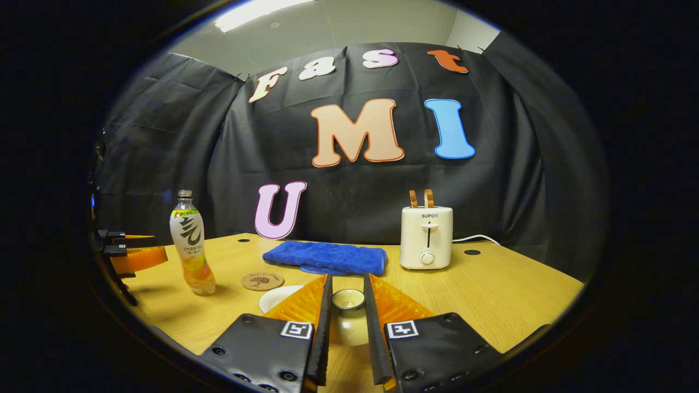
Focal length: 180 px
Which one is deeper in the image, the point at (253, 268) or the point at (386, 117)? Tell me briefly.
The more distant is the point at (386, 117).
Which one is deeper in the image, the point at (392, 296) or the point at (317, 113)? Tell me briefly.
The more distant is the point at (317, 113).
Which one is deeper in the image, the point at (355, 212) or the point at (267, 165)? Tell me briefly.
The more distant is the point at (267, 165).
